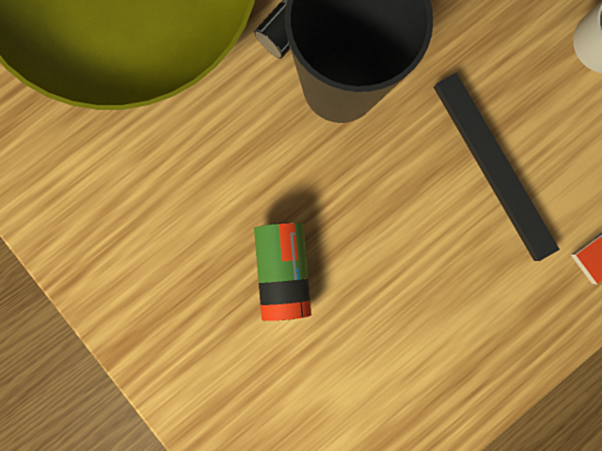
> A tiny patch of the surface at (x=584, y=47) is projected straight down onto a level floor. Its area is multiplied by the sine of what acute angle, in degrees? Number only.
1
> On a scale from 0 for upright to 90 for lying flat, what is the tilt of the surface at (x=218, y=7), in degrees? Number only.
58
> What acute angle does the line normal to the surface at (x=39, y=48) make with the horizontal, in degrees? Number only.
55
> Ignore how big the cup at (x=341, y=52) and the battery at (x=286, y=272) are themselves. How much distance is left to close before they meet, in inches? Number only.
3
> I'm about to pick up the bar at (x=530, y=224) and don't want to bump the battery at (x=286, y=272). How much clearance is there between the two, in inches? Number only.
5
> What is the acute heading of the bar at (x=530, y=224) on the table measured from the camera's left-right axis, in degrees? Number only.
61
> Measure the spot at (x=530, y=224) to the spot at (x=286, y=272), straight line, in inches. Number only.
7
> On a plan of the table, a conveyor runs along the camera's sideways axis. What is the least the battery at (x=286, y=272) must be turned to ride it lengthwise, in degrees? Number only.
85
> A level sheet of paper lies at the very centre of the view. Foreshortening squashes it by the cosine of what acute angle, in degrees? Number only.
4
